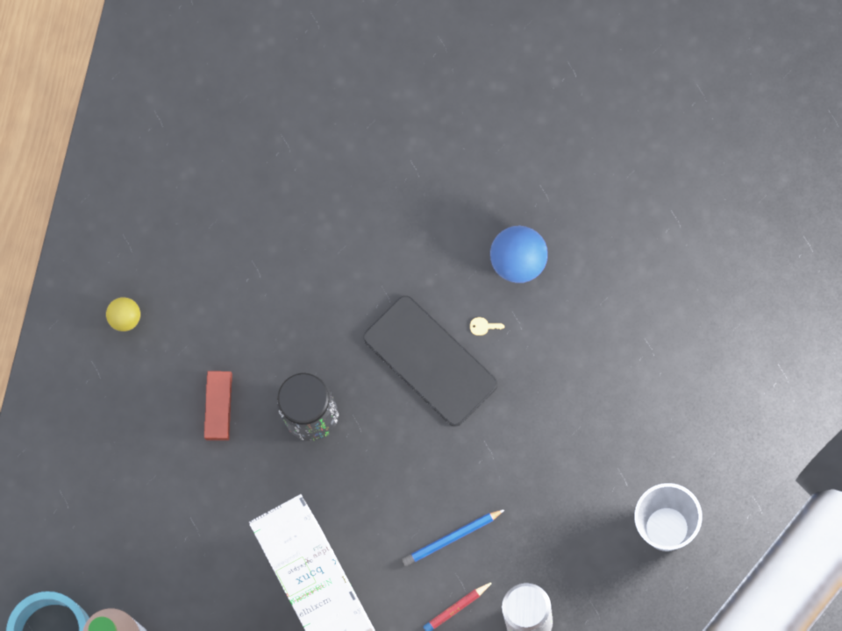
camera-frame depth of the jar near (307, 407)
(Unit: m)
3.39 metres
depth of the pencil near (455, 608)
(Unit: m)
3.42 metres
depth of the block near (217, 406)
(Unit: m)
3.49 metres
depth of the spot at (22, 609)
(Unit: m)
3.41 metres
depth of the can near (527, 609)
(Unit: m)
3.29 metres
